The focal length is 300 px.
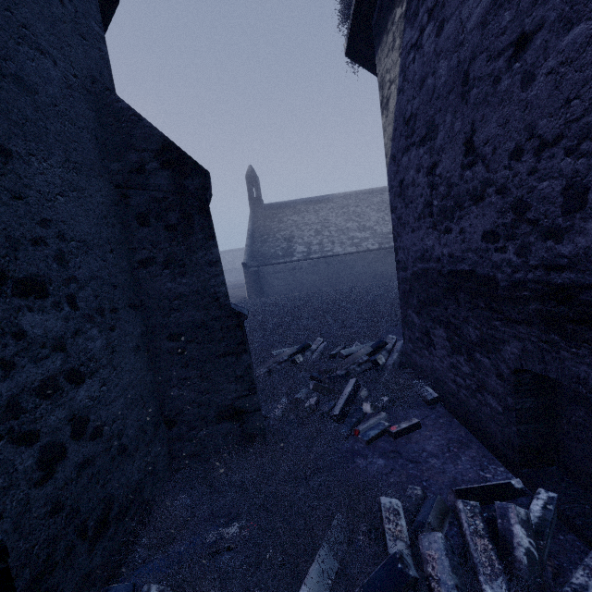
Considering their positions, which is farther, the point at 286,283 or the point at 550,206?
the point at 286,283

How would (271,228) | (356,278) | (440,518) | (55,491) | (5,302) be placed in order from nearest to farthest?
(5,302) < (55,491) < (440,518) < (356,278) < (271,228)

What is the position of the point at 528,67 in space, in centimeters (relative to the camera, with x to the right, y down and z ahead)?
(189, -186, 240)

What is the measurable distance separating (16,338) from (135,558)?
221cm

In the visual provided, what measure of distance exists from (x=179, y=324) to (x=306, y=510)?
99.1 inches

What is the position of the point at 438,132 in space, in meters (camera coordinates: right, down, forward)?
(1.90, -2.17, 3.93)

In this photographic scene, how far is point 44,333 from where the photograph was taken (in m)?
2.31

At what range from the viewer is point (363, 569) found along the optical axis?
2215 millimetres

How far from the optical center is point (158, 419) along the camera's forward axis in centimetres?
370

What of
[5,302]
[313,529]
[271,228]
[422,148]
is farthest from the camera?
[271,228]

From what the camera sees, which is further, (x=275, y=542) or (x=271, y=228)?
(x=271, y=228)

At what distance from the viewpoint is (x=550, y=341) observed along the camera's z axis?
104 inches

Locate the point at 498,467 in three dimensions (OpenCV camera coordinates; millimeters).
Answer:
(2487, 2112, 3643)

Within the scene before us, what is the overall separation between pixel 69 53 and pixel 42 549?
4364 mm

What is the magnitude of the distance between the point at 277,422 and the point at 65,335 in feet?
10.4

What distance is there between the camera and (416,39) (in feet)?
13.8

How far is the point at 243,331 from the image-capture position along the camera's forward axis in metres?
4.10

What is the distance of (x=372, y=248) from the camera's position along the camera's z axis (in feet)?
82.4

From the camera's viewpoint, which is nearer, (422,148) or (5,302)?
(5,302)

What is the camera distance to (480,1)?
2.82 meters

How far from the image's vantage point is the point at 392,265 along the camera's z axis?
25.4 m

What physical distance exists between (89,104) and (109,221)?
4.14 feet

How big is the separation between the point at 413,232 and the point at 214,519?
16.9 ft
